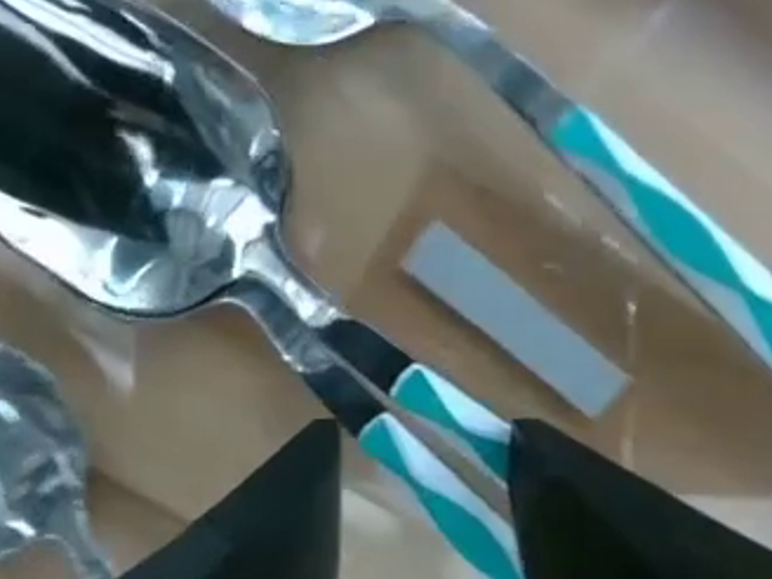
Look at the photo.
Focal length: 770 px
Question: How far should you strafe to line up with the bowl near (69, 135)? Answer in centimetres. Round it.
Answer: 5 cm to the left

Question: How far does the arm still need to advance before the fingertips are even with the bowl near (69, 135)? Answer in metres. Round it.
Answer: ~0.01 m

